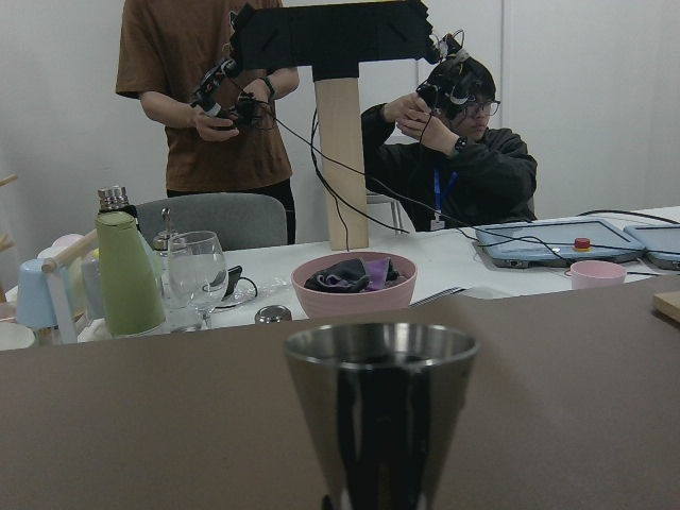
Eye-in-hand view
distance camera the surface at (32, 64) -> 2.15 m
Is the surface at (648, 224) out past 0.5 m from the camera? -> yes
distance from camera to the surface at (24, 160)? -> 2.27 m
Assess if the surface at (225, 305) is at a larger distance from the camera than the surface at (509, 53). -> no
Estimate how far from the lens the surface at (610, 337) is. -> 0.50 m
